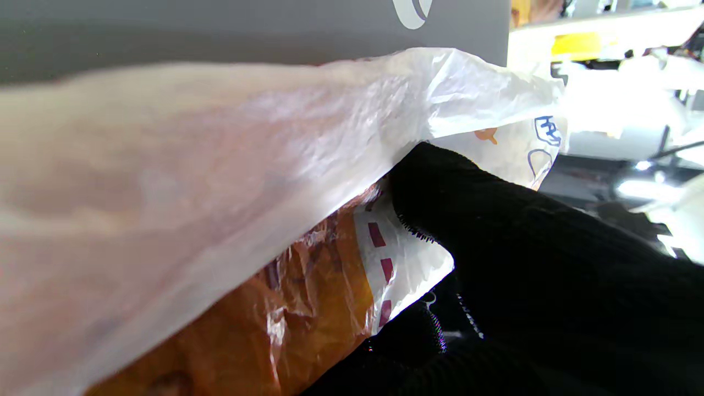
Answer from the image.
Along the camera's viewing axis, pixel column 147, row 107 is 6 cm out.
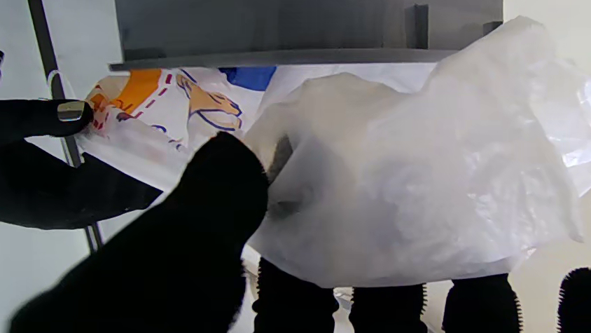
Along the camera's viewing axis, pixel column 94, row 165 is 29 cm out.
